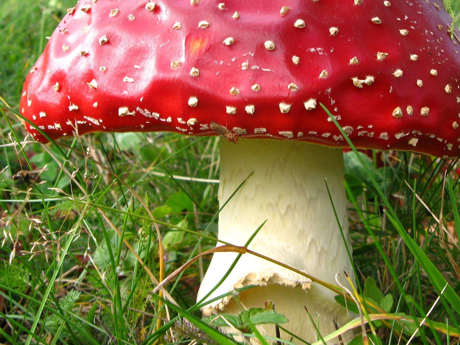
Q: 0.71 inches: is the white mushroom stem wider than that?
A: Yes.
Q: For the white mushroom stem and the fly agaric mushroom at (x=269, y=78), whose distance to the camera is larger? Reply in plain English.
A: I think the white mushroom stem.
